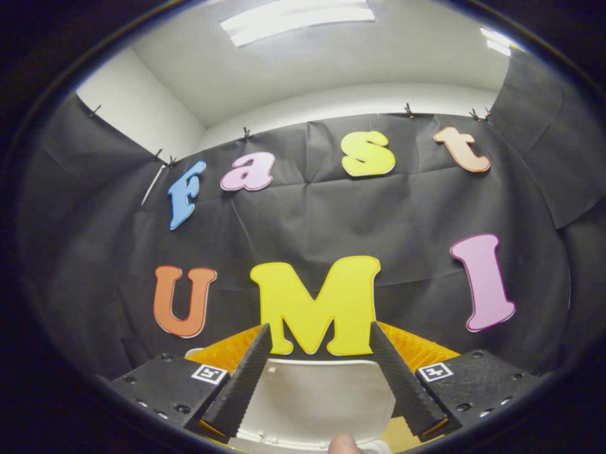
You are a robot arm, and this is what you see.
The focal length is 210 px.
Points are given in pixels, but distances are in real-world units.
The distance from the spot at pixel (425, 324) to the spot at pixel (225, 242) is 636 millimetres.
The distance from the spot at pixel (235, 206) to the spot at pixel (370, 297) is 546 millimetres.
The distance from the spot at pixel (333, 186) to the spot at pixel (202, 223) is 502 millimetres.
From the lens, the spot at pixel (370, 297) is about 432 millimetres away.
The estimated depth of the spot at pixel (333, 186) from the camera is 616 millimetres.
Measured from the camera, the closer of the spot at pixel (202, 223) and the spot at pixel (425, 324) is the spot at pixel (425, 324).
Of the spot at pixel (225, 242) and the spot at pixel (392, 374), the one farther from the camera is the spot at pixel (225, 242).
